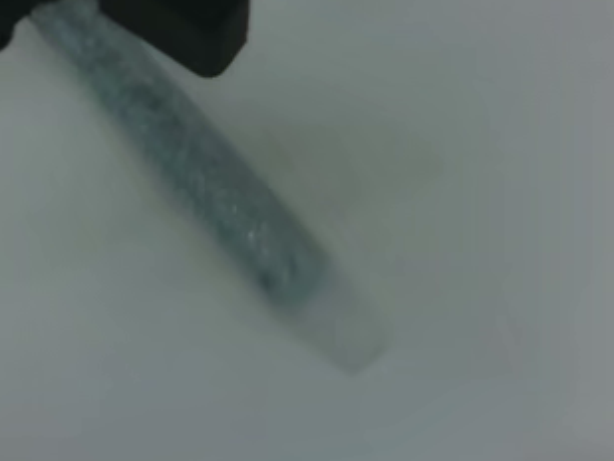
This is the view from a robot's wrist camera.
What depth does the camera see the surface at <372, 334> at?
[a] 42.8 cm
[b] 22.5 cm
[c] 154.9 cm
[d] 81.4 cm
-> b
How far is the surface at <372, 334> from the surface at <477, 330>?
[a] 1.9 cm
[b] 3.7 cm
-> a
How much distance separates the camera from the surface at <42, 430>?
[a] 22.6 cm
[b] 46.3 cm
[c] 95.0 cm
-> a
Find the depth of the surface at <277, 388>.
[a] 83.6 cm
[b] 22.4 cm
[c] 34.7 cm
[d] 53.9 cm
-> b
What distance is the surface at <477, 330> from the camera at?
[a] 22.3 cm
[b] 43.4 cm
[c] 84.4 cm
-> a
